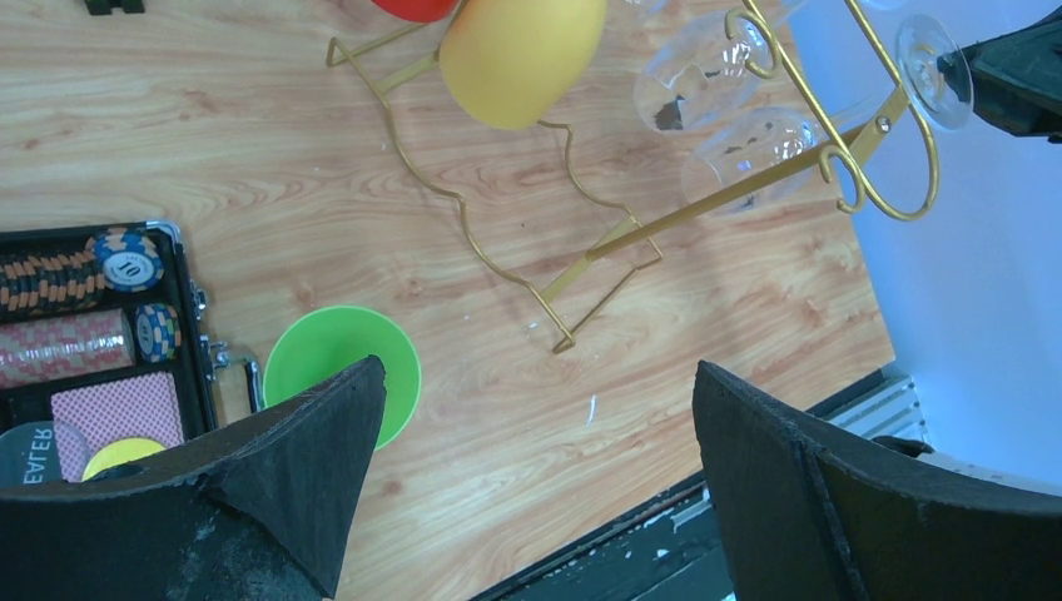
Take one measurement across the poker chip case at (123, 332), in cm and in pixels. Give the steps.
Real span ≈ 14.2 cm
Edge pixels: (115, 225), (132, 436)
Span in pixels = √((132 - 115)² + (436 - 225)²) = 212 px
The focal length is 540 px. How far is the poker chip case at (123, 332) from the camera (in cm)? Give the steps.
Distance = focal length · real span / span in pixels = 540 · 14.2 / 212 = 36.2 cm
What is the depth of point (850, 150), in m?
0.264
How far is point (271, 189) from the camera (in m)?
0.446
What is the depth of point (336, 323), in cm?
30.6
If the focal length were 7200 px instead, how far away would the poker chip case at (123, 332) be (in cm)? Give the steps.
Distance = focal length · real span / span in pixels = 7200 · 14.2 / 212 = 482.3 cm
